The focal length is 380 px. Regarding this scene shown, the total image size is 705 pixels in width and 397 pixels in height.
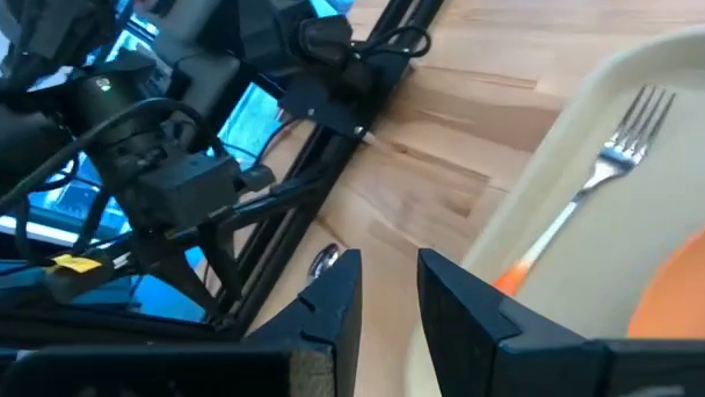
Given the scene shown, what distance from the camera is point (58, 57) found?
0.244m

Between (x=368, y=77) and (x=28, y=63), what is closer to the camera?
(x=28, y=63)

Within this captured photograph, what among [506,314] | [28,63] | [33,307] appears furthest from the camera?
[33,307]

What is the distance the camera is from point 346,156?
0.464m

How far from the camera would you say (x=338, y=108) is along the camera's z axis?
1.554 ft

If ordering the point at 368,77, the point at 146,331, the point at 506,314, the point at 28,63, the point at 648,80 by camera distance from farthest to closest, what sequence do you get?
the point at 368,77
the point at 146,331
the point at 648,80
the point at 28,63
the point at 506,314

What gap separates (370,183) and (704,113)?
0.941 feet

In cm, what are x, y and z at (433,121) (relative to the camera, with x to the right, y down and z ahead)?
(8.7, -8.3, 40.6)

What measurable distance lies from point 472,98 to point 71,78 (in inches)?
13.51

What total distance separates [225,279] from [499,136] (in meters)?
0.278

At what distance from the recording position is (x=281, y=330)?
61 millimetres

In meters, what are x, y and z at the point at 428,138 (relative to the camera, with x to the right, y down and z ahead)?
(0.081, -0.064, 0.400)

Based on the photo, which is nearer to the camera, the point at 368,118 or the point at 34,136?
the point at 34,136

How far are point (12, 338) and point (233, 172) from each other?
9.21 inches

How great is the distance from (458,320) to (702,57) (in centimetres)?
31.6

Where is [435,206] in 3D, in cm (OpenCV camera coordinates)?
(8.0, 0.7, 36.3)

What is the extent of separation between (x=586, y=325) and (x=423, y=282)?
0.710ft

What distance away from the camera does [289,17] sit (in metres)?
0.363

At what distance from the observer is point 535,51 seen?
357 mm

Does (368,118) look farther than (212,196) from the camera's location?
Yes

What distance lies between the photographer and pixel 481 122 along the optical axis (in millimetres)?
365

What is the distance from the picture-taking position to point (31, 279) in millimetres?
316

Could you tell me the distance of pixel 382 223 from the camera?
0.397 metres
